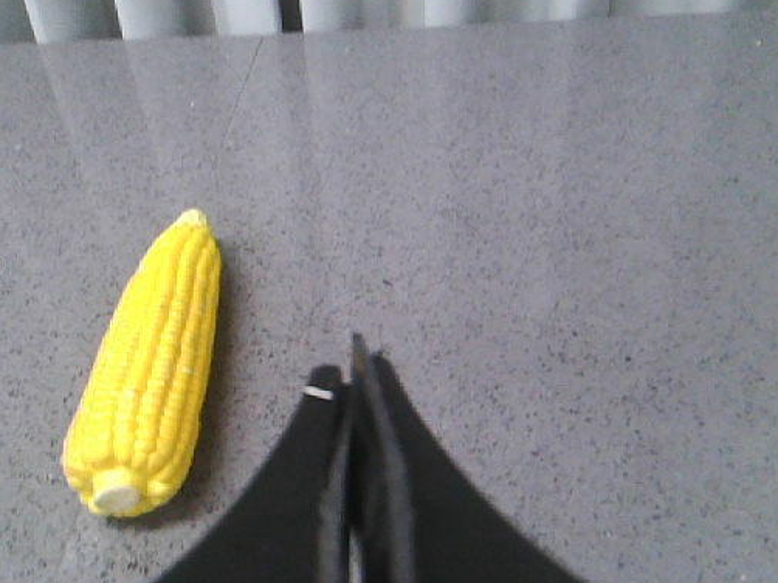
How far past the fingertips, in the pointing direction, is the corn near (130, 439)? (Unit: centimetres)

14cm

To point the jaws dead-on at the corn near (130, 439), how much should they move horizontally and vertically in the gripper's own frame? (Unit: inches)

left 3in and down 4in

